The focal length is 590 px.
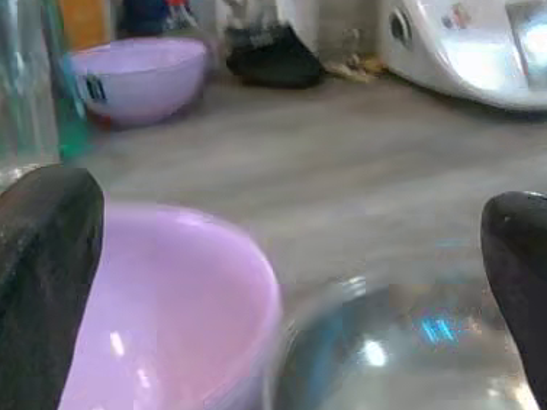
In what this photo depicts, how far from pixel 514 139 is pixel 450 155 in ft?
0.22

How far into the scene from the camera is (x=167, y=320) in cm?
25.3

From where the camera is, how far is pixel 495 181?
419mm

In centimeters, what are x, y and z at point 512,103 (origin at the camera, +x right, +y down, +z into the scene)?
(20.5, -8.7, 50.6)

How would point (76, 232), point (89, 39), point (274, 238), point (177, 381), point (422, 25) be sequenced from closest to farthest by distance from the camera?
point (76, 232) → point (177, 381) → point (274, 238) → point (422, 25) → point (89, 39)

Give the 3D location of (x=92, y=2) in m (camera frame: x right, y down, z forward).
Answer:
(-0.196, -0.219, 0.615)

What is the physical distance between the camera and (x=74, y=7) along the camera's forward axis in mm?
607

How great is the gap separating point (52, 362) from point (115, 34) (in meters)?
0.65

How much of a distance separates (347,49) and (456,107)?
0.707 feet

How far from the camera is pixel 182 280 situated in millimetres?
255

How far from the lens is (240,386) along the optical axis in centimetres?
17.7

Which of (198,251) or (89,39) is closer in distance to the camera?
(198,251)

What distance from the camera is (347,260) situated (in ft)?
1.10

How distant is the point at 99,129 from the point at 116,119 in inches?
0.89

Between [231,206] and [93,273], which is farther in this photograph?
[231,206]

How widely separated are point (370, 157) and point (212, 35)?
32.1 cm

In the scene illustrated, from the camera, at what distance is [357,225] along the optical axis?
37.2 cm

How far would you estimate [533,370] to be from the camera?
0.298ft

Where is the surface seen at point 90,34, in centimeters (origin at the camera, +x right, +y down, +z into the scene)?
(-20.0, -18.7, 62.7)

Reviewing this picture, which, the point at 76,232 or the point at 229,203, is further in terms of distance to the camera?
the point at 229,203

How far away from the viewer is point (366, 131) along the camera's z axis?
52.8cm

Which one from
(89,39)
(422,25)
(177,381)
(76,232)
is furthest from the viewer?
(89,39)

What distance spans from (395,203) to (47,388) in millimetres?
337
